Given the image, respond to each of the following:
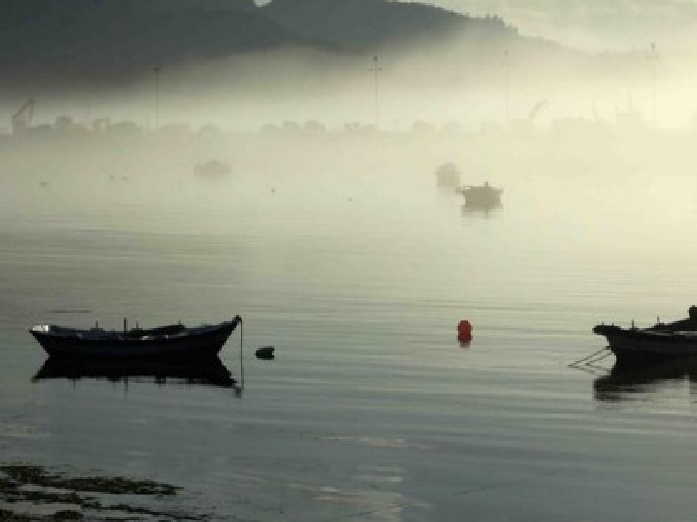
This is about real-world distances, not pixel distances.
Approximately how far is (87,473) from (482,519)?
36.9ft

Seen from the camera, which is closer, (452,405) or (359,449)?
(359,449)

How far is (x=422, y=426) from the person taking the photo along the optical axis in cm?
5271

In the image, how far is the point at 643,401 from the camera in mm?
59657

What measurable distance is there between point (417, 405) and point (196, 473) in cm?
1453

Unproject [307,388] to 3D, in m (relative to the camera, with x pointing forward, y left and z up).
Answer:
(61.40, 1.49, -4.67)

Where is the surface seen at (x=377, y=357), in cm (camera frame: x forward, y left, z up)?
(7062, -122, -404)

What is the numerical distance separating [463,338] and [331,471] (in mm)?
33058

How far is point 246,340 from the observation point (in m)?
76.9

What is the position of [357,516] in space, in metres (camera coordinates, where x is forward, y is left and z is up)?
(39.09, -0.21, -5.95)

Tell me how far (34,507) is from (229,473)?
23.2 ft

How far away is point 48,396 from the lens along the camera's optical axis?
5945cm

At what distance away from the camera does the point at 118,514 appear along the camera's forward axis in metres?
38.1

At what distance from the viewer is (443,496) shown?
41.4 m

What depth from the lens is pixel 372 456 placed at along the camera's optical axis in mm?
47227

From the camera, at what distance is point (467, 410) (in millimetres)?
56287

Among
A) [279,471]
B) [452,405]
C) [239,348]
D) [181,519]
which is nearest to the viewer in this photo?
[181,519]

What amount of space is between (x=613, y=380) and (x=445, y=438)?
16267 mm

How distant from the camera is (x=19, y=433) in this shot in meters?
51.3

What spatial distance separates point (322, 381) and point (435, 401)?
6297 millimetres

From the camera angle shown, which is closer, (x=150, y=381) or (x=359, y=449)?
(x=359, y=449)

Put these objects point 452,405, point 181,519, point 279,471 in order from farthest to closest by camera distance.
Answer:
point 452,405 → point 279,471 → point 181,519
